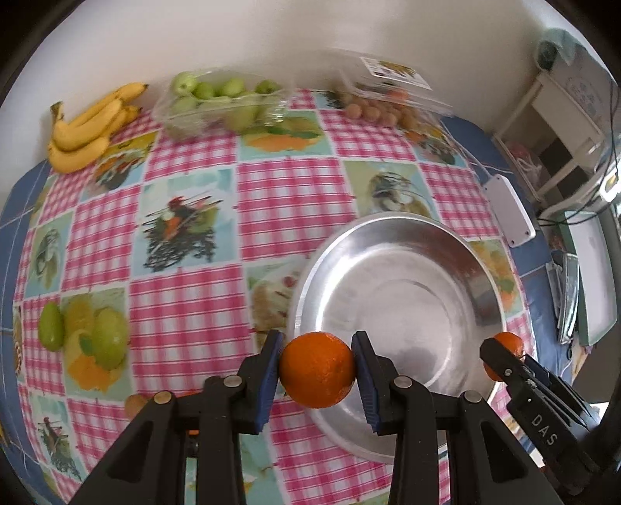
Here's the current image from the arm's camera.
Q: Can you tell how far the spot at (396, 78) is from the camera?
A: 24.9 cm.
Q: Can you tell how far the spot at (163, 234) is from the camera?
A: 21.2 cm.
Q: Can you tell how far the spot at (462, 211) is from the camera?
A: 28.8 cm.
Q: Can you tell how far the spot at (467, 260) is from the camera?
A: 22.9 cm.
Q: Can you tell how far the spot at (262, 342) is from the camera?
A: 19.6 cm.
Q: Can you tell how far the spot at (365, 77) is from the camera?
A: 24.1 cm.
